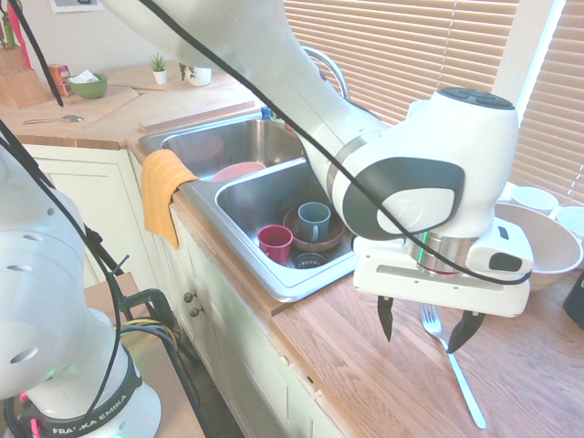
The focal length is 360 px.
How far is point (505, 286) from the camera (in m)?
0.403
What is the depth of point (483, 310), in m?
0.427
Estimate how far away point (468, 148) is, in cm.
30.5
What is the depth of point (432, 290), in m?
0.433
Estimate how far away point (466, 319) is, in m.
0.450
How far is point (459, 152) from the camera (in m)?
0.307
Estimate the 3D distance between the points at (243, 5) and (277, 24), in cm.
6.7
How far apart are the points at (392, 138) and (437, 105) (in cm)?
4.8
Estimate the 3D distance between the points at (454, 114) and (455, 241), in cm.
12.7
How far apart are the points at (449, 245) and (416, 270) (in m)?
0.075
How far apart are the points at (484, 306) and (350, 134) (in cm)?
26.0
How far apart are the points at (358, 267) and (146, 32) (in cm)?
33.6
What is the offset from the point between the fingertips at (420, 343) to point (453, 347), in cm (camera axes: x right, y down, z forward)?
3.4, -0.6, -3.1
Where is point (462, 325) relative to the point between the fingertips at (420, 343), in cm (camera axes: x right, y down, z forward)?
3.3, -4.2, -5.6
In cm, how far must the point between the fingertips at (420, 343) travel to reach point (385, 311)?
8.2
